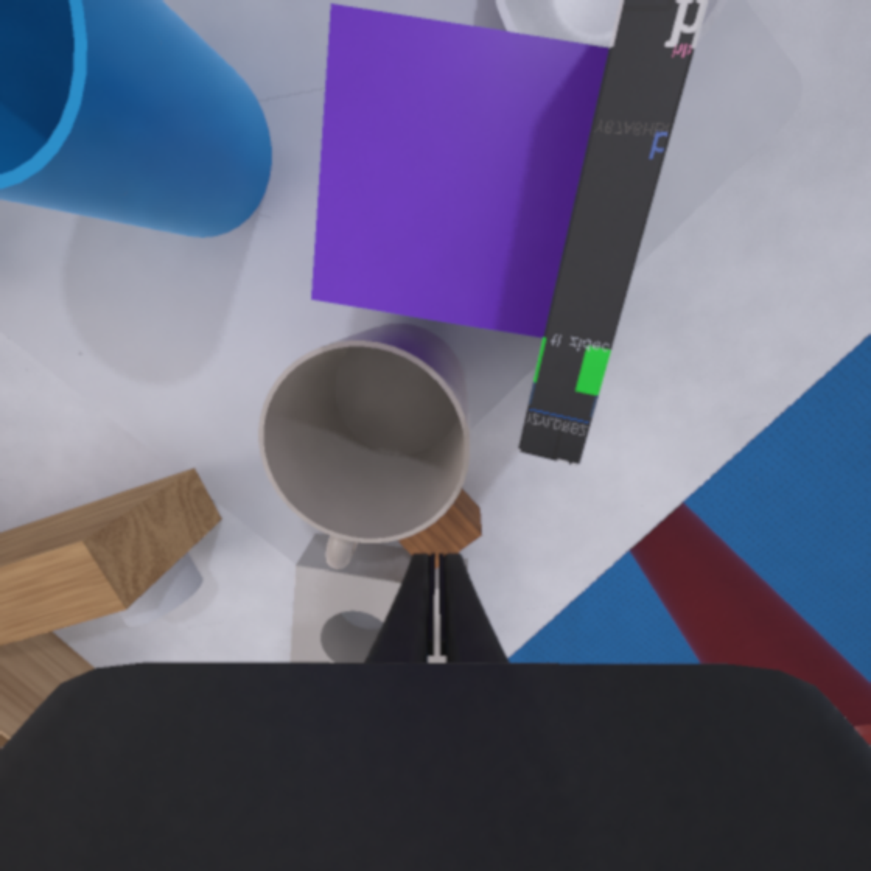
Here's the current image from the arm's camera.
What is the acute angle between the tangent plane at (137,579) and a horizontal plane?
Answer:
90 degrees
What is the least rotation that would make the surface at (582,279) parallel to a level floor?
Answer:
15 degrees
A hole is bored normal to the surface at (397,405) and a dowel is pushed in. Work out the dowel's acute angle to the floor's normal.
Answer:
0 degrees
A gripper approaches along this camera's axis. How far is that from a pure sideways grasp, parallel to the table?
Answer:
72 degrees
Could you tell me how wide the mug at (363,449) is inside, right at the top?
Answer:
6.9 cm
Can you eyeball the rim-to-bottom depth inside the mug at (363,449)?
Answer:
8.6 cm
